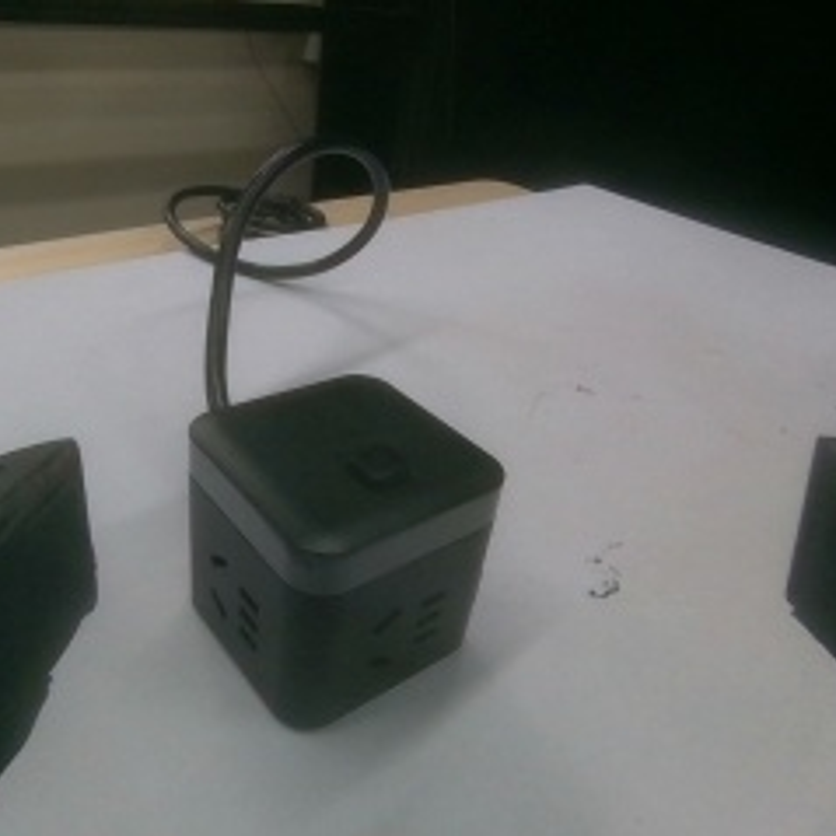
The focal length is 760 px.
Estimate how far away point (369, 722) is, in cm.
18.4
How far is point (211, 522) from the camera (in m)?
0.181
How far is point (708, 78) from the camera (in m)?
0.776
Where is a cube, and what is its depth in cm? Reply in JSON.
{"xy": [344, 540], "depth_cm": 15.4}
